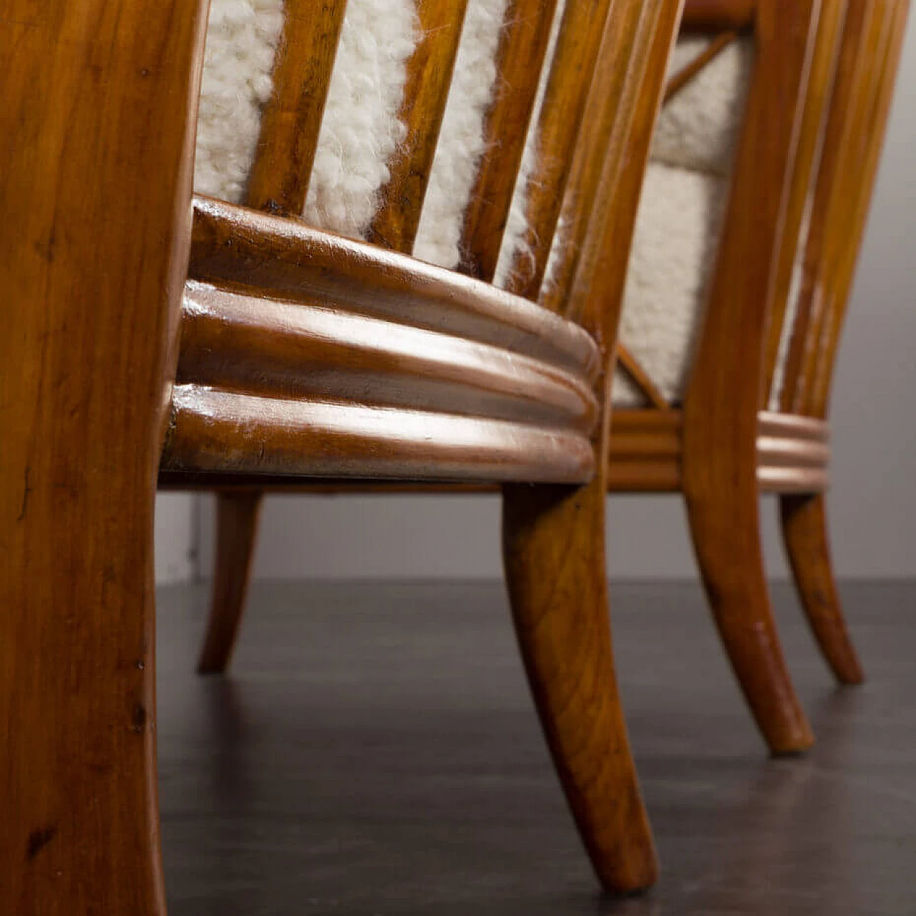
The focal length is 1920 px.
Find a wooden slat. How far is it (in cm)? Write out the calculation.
Position in the image: (363, 444)
Edge pixels: (169, 429), (591, 458)
Size in pixels = √((591 - 169)² + (458 - 429)²) = 423 px
Actual size ≈ 30.0 cm
Depth = focal length · actual size / size in pixels = 1920 · 30.0 / 423 = 136.2 cm
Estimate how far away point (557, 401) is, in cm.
171.0
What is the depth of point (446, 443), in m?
1.493
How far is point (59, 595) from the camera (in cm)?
110.0
